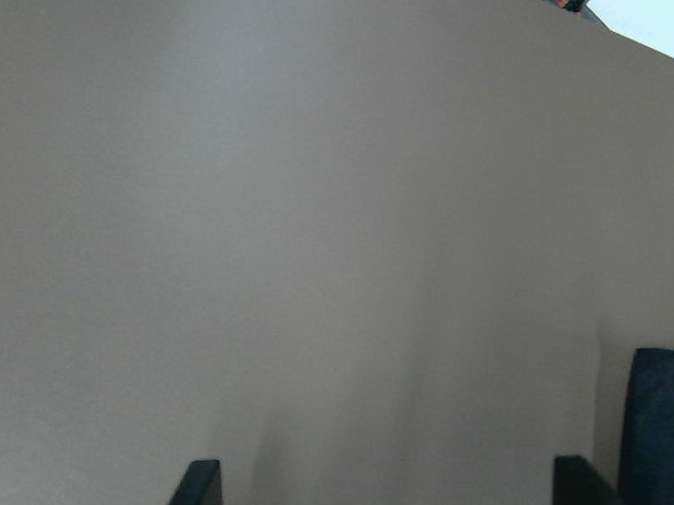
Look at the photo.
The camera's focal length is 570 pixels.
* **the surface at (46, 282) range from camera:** 203mm
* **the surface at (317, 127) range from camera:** 261mm
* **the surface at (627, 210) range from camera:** 294mm
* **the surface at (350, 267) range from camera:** 237mm
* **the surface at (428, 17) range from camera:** 304mm
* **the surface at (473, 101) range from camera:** 292mm
